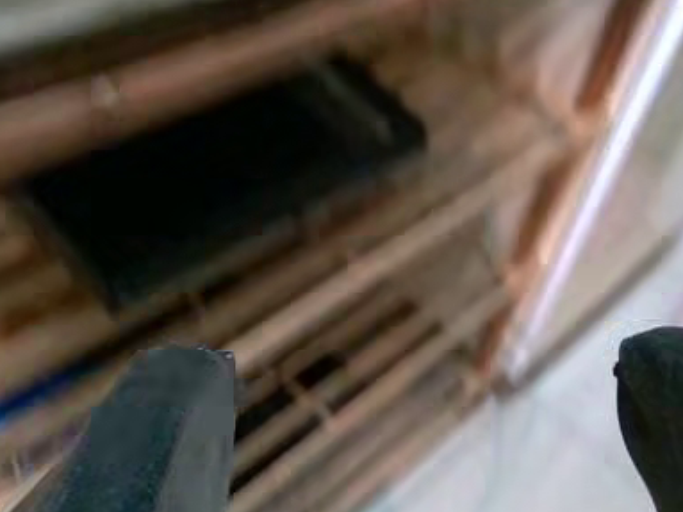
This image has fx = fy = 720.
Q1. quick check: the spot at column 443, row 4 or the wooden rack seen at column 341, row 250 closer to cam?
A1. the spot at column 443, row 4

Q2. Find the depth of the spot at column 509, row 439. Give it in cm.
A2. 91.5 cm

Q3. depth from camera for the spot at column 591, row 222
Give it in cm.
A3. 71.3 cm

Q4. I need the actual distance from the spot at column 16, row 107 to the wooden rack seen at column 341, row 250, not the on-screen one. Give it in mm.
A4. 279 mm

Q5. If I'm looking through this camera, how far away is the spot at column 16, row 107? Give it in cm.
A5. 23.2 cm

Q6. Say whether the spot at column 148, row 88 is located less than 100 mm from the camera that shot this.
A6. nope

